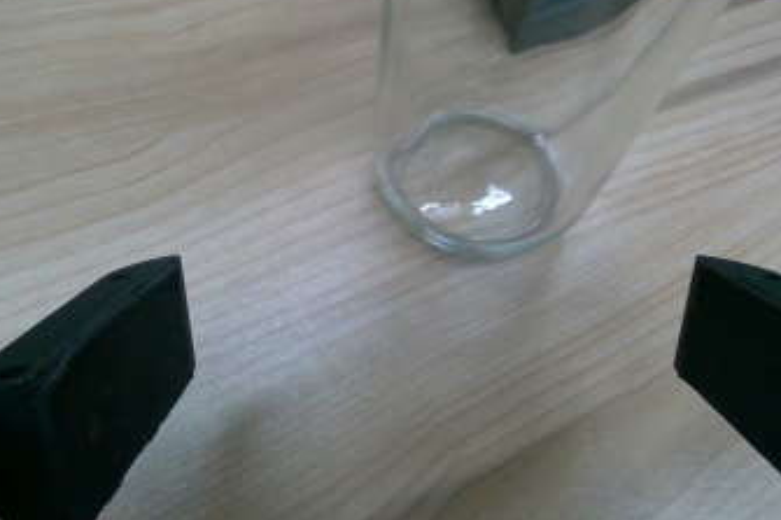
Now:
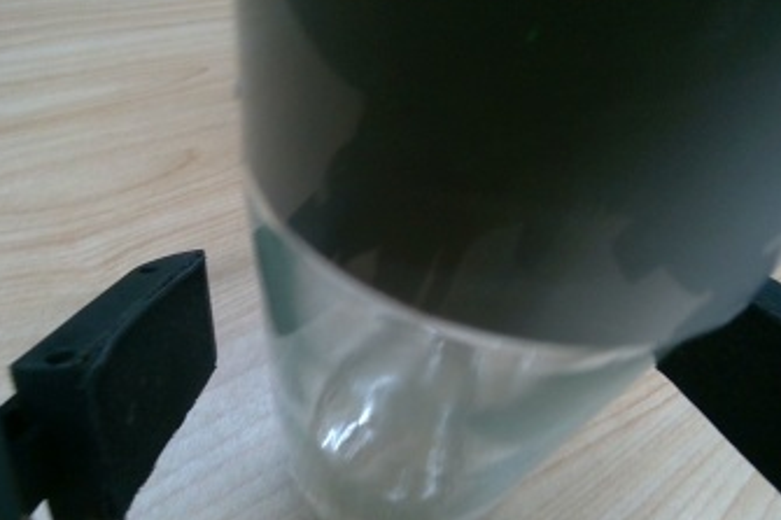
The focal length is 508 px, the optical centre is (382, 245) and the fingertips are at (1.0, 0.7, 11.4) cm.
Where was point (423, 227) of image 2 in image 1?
out of view
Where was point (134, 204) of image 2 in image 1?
out of view
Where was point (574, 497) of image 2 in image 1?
[663, 236]
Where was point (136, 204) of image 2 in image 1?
out of view
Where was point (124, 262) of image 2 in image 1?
[205, 29]
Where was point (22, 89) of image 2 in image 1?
out of view
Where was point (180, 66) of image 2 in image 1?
out of view
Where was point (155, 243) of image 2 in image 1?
[233, 14]
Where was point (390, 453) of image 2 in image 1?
[474, 196]
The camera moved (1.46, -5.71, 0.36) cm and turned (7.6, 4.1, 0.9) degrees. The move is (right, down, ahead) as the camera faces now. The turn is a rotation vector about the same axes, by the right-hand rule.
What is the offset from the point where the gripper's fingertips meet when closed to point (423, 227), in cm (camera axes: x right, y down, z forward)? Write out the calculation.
In image 1: out of view, so can't triangulate
Depth ~ 11.8 cm
Right of the camera = (x - centre x) * depth / focal length = (423 - 382) * 11.8 / 508 = 1.0 cm
Down from the camera = (y - centre y) * depth / focal length = (227 - 245) * 11.8 / 508 = -0.4 cm
From the fingertips = (right, down, depth) - fingertips = (1.0, -0.4, 11.8) - (1.0, 0.7, 11.4) = (0.0, -1.1, 0.4) cm
Would the fingertips close on that exact spot? maybe
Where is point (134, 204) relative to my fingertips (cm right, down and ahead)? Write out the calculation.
In image 1: out of view, so can't triangulate
Depth ~ 19.3 cm
Right of the camera = (x - centre x) * depth / focal length = (134 - 382) * 19.3 / 508 = -9.4 cm
Down from the camera = (y - centre y) * depth / focal length = (204 - 245) * 19.3 / 508 = -1.6 cm
From the fingertips = (right, down, depth) - fingertips = (-9.4, -1.6, 19.3) - (1.0, 0.7, 11.4) = (-10.4, -2.3, 7.9) cm
Would the fingertips close on that exact spot? no
